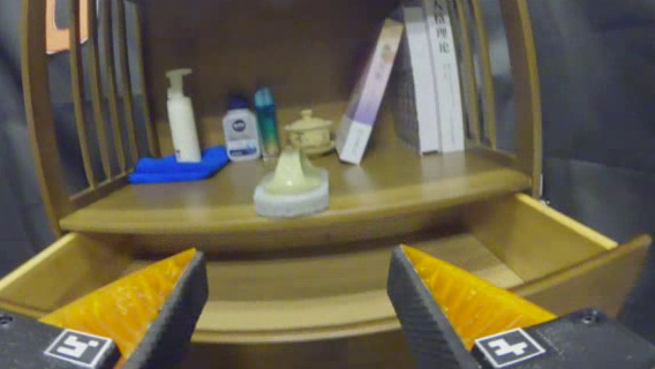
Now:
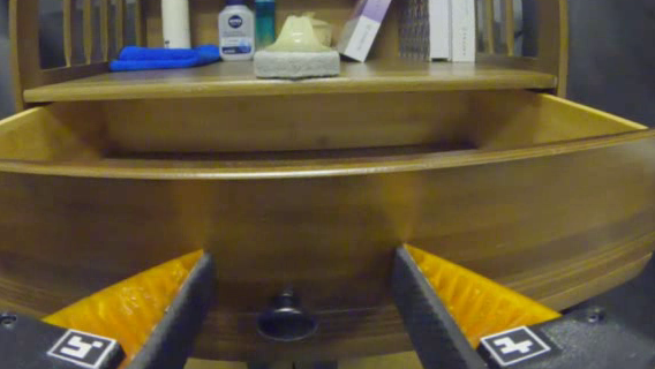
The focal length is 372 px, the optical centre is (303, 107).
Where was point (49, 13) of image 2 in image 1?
[61, 104]
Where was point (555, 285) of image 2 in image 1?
hidden
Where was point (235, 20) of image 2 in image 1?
[239, 124]
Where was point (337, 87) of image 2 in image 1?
[330, 219]
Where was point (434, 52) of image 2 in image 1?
[425, 147]
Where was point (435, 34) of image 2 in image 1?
[424, 130]
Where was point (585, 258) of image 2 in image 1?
hidden
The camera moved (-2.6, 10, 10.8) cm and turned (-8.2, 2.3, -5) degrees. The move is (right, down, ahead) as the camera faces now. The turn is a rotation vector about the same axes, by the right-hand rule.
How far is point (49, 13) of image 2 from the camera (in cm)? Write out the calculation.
In image 1: (61, 104)
Lens distortion: too large to triangulate
Estimated depth: about 86.9 cm
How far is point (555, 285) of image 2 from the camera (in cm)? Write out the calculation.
In image 1: hidden, so can't triangulate
Estimated depth: about 16.2 cm
